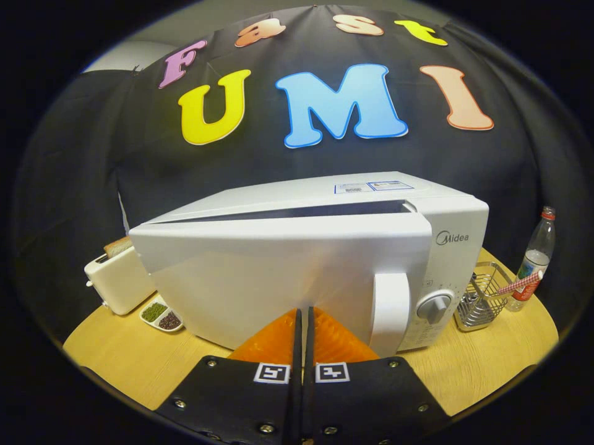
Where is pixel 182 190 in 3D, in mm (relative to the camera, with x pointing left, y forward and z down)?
(414, 640, -137)

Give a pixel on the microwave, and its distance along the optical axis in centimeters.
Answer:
[451,247], 12.2 centimeters

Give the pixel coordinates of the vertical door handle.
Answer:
[390,309]

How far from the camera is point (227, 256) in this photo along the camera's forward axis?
0.470 ft

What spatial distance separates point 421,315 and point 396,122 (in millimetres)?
524

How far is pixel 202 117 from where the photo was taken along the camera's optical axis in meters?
0.563

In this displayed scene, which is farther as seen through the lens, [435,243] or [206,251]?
[206,251]

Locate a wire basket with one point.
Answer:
(479, 296)

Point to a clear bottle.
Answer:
(535, 259)

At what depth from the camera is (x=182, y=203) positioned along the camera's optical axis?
0.653 meters

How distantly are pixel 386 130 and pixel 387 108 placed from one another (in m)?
0.077

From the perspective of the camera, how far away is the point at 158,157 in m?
0.612

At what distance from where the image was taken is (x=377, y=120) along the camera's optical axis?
17.69 inches

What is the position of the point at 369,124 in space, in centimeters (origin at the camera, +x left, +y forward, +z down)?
(-19.0, 46.1, -30.6)

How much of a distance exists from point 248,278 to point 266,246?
3.9 centimetres

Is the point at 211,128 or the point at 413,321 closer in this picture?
the point at 413,321

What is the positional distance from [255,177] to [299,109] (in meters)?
0.273

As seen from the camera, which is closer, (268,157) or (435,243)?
(435,243)

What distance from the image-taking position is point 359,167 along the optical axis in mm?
512

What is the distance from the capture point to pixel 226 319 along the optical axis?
19.1 cm

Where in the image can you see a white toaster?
[114,281]

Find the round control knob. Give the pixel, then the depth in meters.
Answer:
[435,306], 0.140 meters

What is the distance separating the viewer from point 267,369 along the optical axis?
6.2 centimetres
